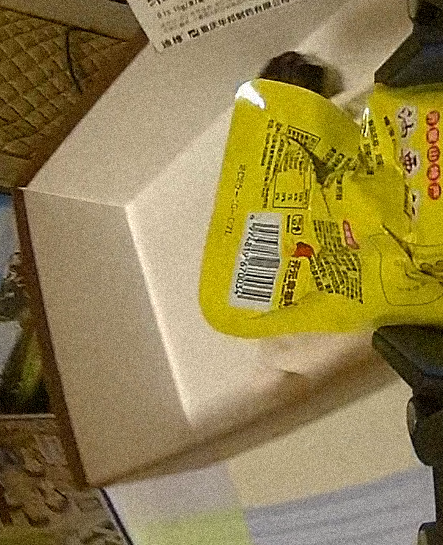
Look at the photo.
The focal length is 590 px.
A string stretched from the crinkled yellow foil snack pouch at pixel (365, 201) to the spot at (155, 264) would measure 36.0cm.
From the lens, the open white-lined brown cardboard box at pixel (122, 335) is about 44.5cm away.
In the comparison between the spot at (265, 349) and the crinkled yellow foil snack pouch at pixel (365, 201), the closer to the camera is the crinkled yellow foil snack pouch at pixel (365, 201).
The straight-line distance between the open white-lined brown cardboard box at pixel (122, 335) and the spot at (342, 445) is 18.5cm.
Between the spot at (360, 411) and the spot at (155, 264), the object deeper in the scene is the spot at (155, 264).
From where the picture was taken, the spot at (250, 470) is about 40.7cm away.
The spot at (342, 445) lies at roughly 35.9cm from the camera.
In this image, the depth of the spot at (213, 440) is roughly 29.0cm.
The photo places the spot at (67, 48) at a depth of 80.1cm.
